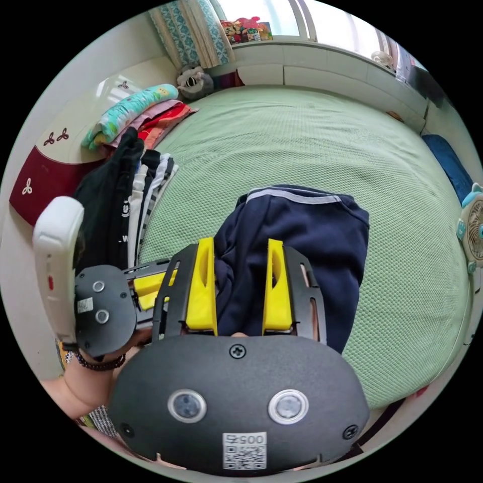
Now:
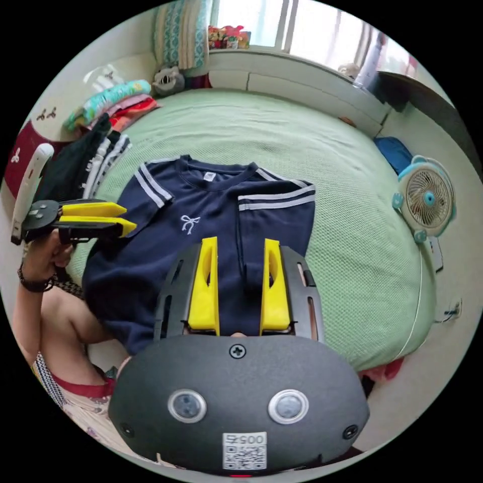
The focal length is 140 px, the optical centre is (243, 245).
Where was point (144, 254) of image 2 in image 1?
hidden
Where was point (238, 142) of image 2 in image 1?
[332, 167]
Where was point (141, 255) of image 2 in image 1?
hidden
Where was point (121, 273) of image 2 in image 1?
hidden
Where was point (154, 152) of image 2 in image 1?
[219, 179]
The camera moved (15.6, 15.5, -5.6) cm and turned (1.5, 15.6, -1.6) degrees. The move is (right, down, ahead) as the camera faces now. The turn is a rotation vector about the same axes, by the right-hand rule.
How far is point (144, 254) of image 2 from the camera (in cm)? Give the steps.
In image 1: hidden, so can't triangulate
Estimated depth ~ 23.6 cm
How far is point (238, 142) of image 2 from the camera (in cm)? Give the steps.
In image 1: (332, 167)
Lens distortion: too large to triangulate
Estimated depth ~ 38.3 cm
